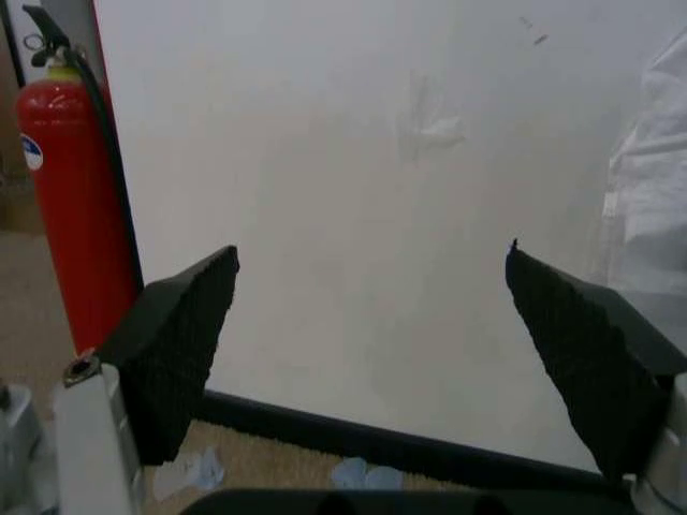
Query: How far does the red fire extinguisher near [64, 194] lie from the point of view of this shot, in cm?
Result: Approximately 50.3 cm.
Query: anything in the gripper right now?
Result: No, the jaws are open with nothing between them.
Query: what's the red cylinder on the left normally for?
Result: Putting out small fires
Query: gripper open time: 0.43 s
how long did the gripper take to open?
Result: The gripper took 0.43 s to open.
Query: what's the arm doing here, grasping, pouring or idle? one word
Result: Idle
